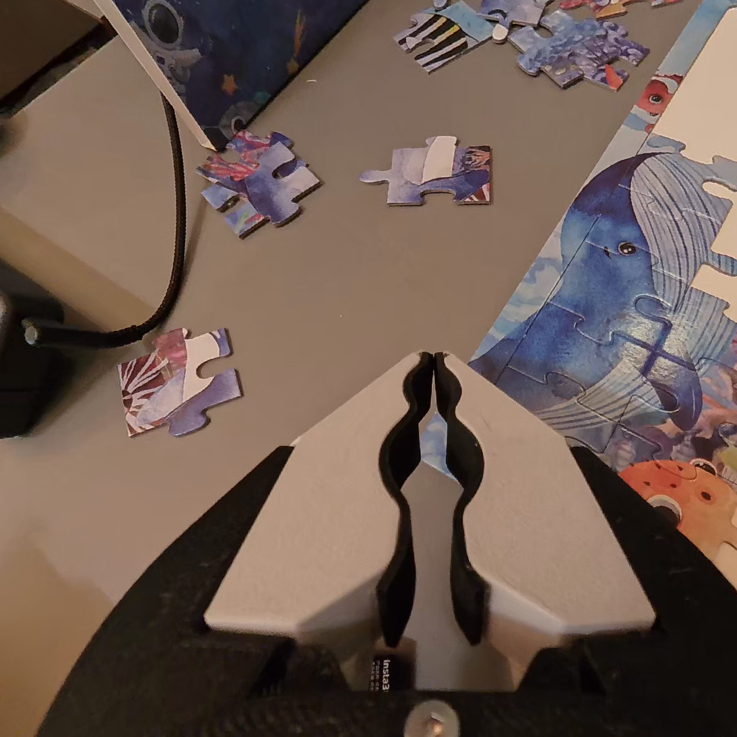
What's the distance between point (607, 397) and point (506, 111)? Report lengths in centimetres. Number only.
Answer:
15.6
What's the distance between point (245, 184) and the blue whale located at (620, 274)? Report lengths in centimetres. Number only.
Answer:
17.7
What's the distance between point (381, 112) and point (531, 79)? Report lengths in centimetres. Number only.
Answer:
7.8
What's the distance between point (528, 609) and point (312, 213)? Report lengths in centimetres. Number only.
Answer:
20.8
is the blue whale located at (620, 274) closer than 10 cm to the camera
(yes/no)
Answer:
no
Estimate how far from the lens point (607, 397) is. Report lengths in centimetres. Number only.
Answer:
16.6
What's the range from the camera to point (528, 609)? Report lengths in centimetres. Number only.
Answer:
6.1
